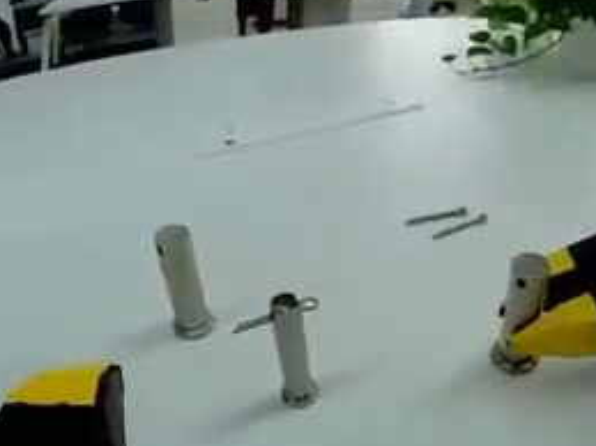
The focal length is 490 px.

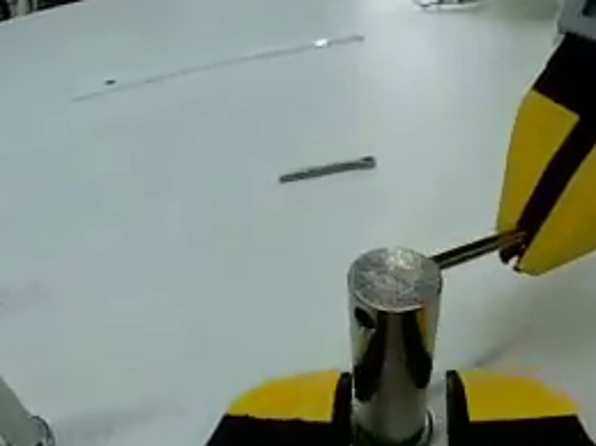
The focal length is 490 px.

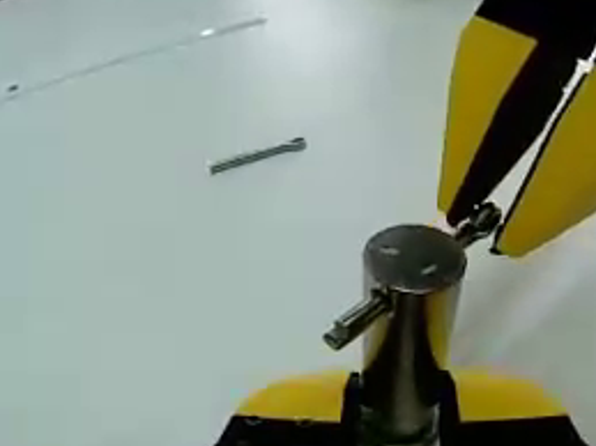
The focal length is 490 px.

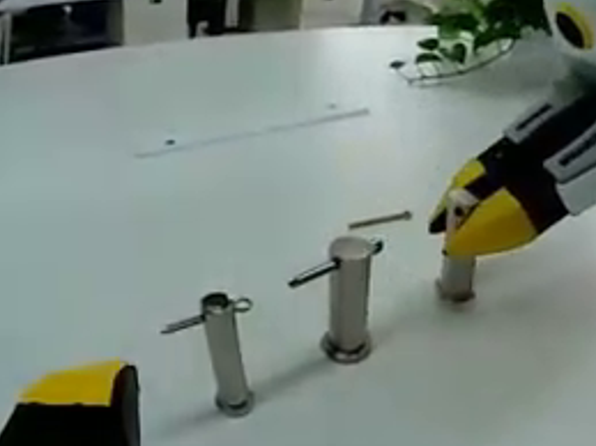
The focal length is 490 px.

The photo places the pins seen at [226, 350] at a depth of 19.5 centimetres.
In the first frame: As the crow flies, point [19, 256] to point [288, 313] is 26.3 centimetres.
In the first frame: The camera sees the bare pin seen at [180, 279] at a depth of 25.4 centimetres.
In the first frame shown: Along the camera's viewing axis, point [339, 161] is 46.4 centimetres out.
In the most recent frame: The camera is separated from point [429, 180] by 43.0 centimetres.
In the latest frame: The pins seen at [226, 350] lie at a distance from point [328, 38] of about 100.7 centimetres.
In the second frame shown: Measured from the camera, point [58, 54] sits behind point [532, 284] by 32.3 centimetres.
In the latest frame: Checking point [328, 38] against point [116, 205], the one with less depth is point [116, 205].
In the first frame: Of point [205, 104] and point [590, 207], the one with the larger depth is point [205, 104].
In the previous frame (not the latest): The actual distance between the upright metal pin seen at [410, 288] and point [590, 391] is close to 9.0 centimetres.
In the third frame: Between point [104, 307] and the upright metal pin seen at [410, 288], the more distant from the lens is point [104, 307].
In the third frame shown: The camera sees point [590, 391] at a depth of 12.6 centimetres.
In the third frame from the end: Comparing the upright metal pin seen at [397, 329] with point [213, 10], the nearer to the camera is the upright metal pin seen at [397, 329].
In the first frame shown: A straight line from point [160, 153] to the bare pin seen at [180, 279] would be 27.8 centimetres long.
